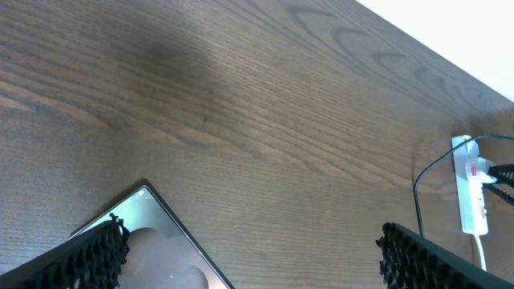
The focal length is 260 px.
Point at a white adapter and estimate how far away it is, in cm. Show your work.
Pixel: (471, 165)
Edges: (471, 140), (482, 235)
Size in pixels = sqrt((482 - 471)^2 + (235 - 140)^2) = 96 px
Actual size: about 19.8 cm
Depth = focal length * actual size / size in pixels = 260 * 19.8 / 96 = 53.6 cm
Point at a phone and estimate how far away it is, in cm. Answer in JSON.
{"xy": [170, 263], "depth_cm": 25.0}
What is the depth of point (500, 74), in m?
0.71
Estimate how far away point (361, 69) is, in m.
0.47
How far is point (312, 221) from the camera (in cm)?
35.5
